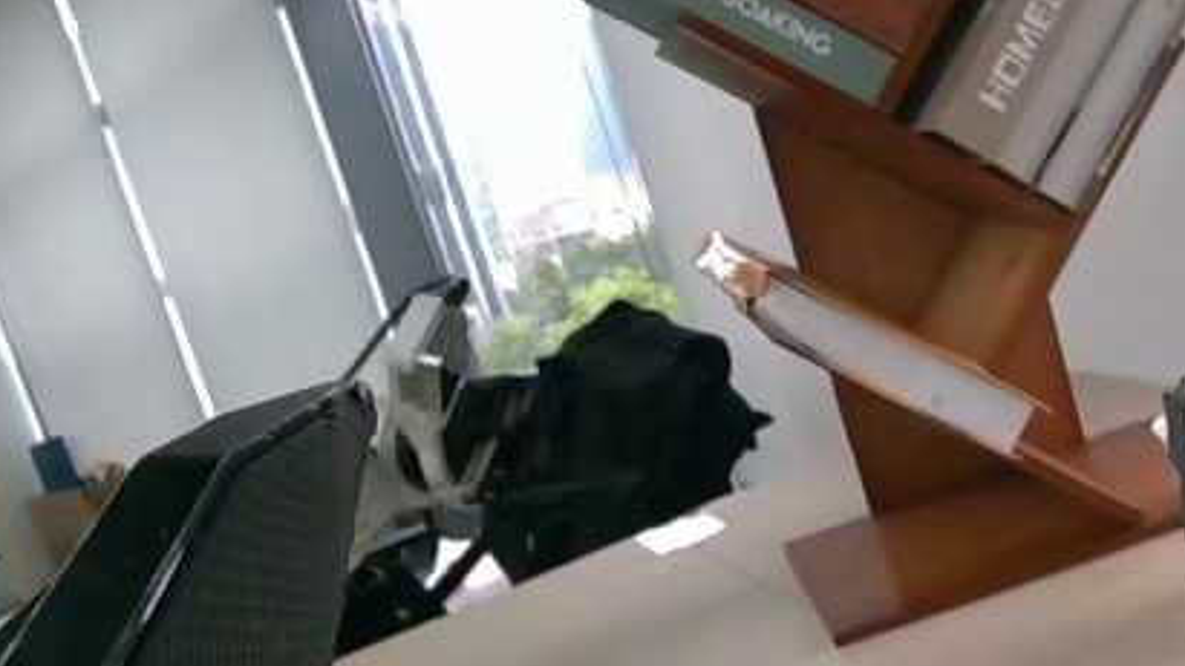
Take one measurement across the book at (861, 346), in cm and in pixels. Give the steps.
Real size ~ 3.3 cm
Endpoints: (847, 375), (879, 314)
Size in pixels = sqrt((879 - 847)**2 + (375 - 314)**2) = 69 px
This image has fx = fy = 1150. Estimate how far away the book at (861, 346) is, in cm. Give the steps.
Depth = focal length * real size / size in pixels = 1150 * 3.3 / 69 = 55.0 cm
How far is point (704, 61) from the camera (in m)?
0.63
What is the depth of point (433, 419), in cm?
50.0
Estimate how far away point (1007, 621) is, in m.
0.59
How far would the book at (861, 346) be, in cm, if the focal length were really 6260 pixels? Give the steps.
Depth = focal length * real size / size in pixels = 6260 * 3.3 / 69 = 299.4 cm
